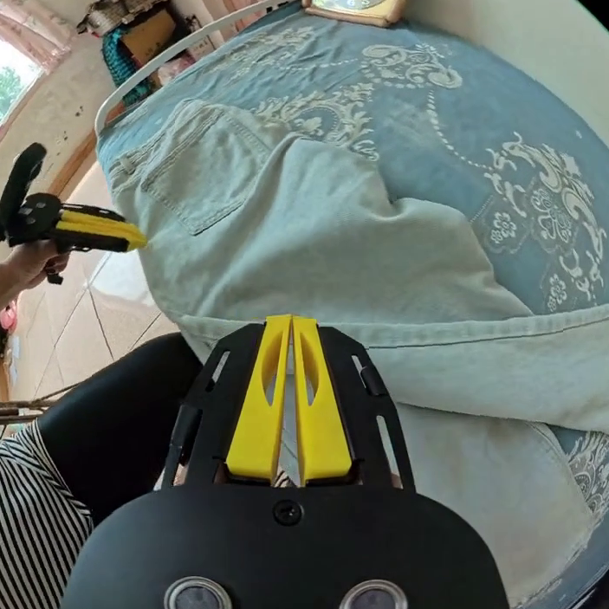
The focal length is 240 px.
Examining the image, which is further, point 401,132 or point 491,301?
point 401,132

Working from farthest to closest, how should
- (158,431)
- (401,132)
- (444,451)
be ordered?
(401,132) → (158,431) → (444,451)

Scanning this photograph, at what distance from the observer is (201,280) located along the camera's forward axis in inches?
10.26

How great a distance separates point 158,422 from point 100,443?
7.6cm

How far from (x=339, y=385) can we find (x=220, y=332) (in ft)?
0.577

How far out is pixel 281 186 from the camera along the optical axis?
0.269 meters

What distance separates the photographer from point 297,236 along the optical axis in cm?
24.3

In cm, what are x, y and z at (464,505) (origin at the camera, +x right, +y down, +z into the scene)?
(17.4, 20.3, 16.4)

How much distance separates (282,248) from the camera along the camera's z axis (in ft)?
0.820

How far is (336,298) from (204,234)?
180mm

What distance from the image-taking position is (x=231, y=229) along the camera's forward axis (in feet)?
0.906

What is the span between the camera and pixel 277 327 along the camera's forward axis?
108 millimetres

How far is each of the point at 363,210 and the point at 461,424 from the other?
0.231 meters

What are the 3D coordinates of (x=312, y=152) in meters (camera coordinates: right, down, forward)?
(0.011, -0.181, 0.260)

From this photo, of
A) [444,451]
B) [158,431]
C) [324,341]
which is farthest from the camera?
[158,431]

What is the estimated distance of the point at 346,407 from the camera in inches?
2.90

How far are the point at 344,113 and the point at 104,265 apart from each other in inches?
54.28

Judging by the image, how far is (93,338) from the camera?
950mm

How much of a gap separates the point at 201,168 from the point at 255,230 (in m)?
0.158

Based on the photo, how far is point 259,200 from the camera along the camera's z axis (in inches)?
10.70

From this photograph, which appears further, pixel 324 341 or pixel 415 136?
pixel 415 136

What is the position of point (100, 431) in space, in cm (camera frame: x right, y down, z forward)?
(-23.0, 13.9, 18.7)

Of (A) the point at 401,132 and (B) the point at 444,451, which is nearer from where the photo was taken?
(B) the point at 444,451
